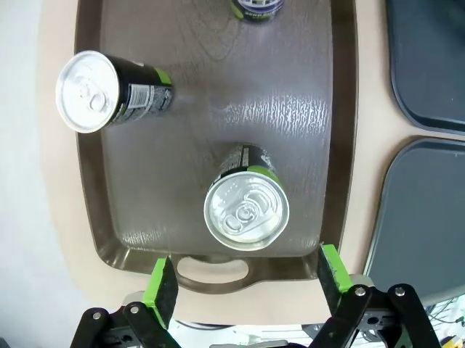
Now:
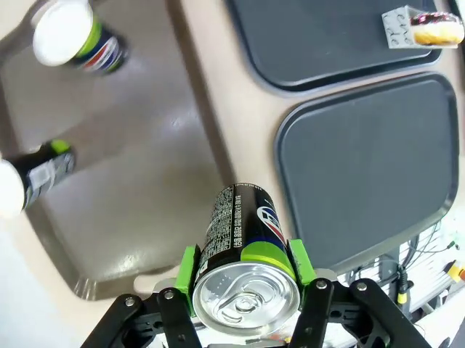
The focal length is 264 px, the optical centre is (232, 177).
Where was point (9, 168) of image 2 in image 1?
[108, 68]
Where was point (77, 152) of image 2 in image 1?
[176, 94]
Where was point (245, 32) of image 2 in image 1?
[396, 47]
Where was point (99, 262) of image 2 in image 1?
[144, 228]
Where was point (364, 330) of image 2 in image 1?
on the gripper
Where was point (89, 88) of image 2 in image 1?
[218, 30]
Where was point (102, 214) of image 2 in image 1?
[174, 175]
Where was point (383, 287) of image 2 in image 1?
hidden
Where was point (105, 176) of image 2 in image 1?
[199, 133]
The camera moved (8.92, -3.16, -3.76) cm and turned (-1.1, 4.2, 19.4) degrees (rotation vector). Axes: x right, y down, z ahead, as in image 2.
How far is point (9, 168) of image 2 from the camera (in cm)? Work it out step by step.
In image 1: (108, 68)
Lens distortion: too large to triangulate
Depth ≈ 17.1 cm
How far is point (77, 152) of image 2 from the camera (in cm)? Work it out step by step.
In image 1: (176, 94)
Lens distortion: too large to triangulate
Depth ≈ 28.6 cm
